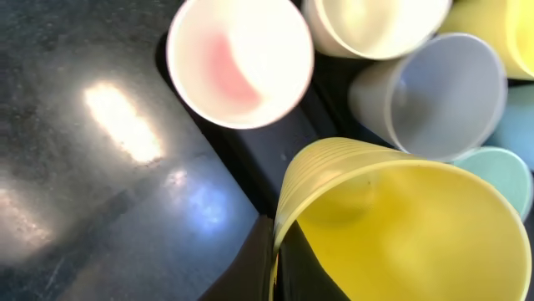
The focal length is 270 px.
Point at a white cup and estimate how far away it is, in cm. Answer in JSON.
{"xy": [239, 46], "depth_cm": 15.9}
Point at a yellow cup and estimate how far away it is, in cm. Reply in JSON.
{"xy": [414, 231], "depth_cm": 12.0}
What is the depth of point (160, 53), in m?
0.218
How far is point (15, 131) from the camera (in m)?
0.215
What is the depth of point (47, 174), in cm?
22.4
